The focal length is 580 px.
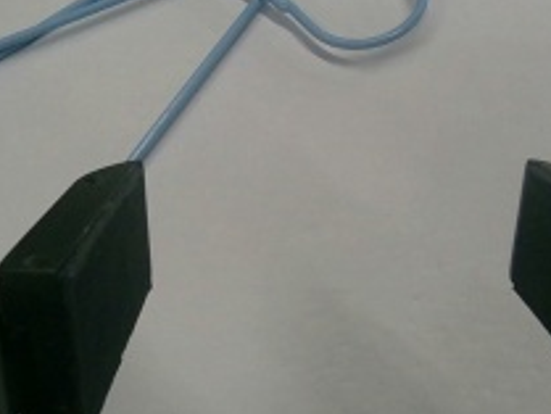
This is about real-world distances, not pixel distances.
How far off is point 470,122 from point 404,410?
97 millimetres

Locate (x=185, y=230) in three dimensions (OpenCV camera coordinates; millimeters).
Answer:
(-30, 8, 196)

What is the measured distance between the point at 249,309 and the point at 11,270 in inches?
4.59

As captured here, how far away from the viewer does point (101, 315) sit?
7.6cm

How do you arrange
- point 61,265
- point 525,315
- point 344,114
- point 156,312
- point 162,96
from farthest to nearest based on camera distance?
point 162,96, point 344,114, point 156,312, point 525,315, point 61,265

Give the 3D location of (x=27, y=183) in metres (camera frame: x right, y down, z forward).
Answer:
(-0.095, -0.009, 0.219)

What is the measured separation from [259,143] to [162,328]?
2.84 inches

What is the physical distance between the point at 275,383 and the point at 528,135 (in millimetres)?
114

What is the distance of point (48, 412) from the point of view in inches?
2.82

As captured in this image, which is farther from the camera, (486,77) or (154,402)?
(486,77)

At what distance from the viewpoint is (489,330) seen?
0.163 metres

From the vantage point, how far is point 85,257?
0.233 ft

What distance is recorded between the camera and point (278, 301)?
17.8cm

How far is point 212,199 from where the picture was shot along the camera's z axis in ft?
0.656

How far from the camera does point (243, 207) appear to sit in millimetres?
196

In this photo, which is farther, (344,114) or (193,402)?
(344,114)

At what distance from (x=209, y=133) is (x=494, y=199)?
0.102 metres

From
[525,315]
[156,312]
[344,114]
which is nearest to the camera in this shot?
[525,315]

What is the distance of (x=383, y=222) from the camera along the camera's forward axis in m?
0.184

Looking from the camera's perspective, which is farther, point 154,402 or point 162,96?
point 162,96

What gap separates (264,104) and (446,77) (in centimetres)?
6.7

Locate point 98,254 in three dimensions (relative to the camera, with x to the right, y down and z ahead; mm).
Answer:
(-23, 6, 75)

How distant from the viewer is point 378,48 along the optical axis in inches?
8.56
